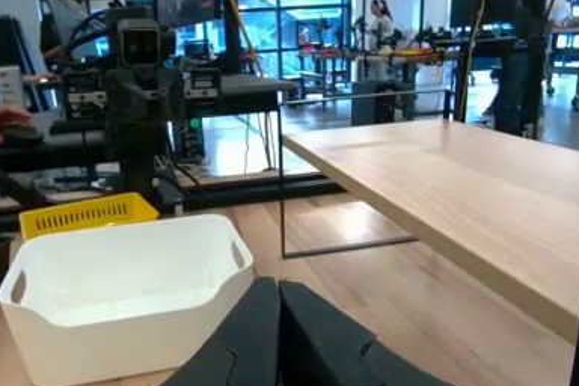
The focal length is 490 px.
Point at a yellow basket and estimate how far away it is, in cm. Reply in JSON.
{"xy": [125, 208], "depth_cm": 69.3}
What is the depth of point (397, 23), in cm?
412.7
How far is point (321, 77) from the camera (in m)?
4.03
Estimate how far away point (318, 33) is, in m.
4.18
